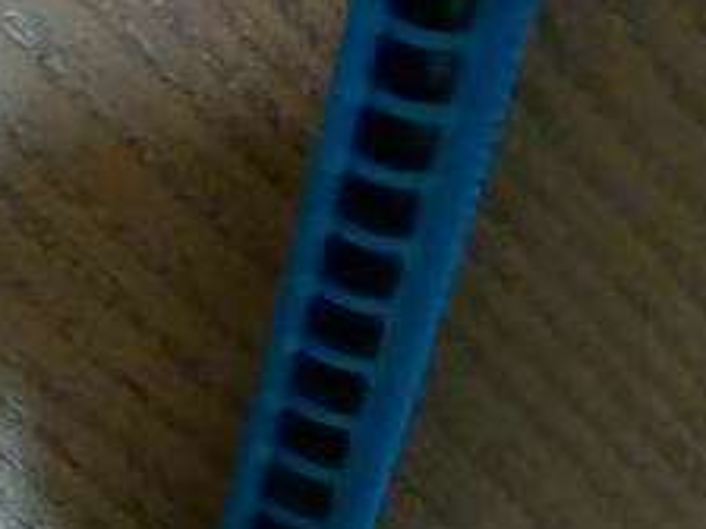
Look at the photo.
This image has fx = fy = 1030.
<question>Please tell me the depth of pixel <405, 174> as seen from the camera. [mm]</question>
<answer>72 mm.</answer>
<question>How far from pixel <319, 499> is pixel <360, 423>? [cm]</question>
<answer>0.8 cm.</answer>
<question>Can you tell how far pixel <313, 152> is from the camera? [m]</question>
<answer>0.074 m.</answer>
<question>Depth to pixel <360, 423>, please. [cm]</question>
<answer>7.7 cm.</answer>
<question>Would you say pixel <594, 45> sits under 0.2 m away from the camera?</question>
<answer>Yes.</answer>
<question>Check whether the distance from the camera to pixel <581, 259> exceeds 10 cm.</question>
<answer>No.</answer>
